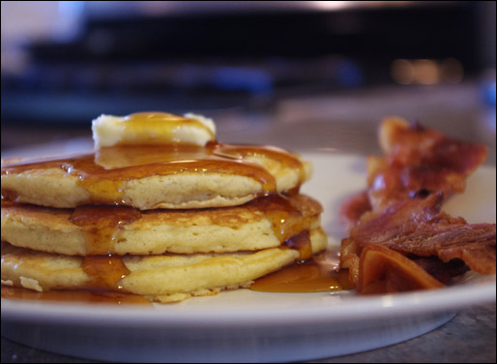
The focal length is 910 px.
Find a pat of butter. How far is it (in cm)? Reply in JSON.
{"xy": [152, 130], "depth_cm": 29.3}
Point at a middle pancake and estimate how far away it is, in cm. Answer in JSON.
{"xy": [160, 227], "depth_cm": 27.0}
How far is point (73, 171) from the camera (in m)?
0.27
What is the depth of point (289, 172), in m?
0.30
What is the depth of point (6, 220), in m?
0.28
